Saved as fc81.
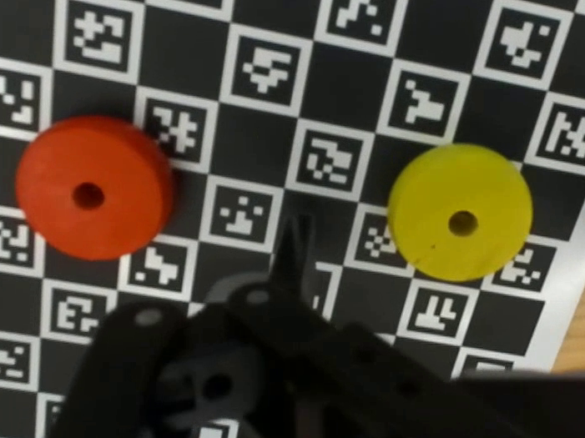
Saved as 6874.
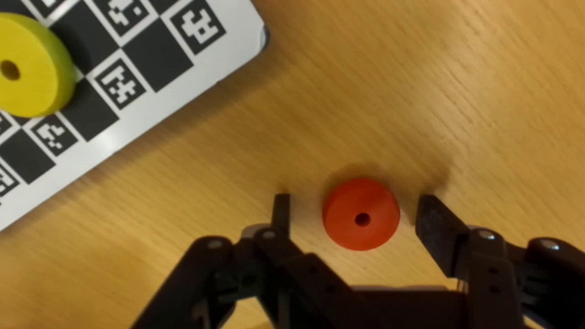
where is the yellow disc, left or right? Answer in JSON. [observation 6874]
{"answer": "left"}
